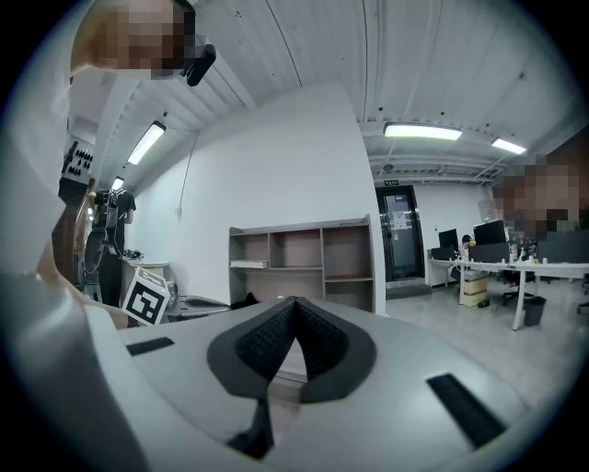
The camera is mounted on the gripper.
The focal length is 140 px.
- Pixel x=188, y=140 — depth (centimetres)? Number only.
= 165.6
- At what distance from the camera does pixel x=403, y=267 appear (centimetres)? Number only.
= 294.2
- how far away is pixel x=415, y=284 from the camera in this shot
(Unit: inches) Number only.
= 106.6
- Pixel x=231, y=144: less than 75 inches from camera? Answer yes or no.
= yes
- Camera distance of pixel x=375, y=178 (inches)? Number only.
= 117.5
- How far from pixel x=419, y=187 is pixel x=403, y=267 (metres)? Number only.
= 2.212
